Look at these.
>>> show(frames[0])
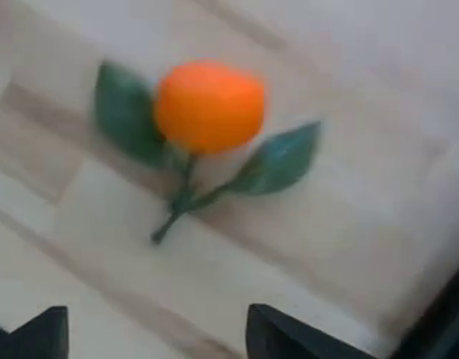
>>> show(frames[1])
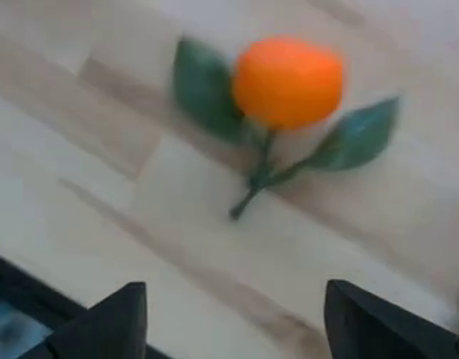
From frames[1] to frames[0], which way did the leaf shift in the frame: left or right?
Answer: left
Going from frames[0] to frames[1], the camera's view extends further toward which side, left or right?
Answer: left
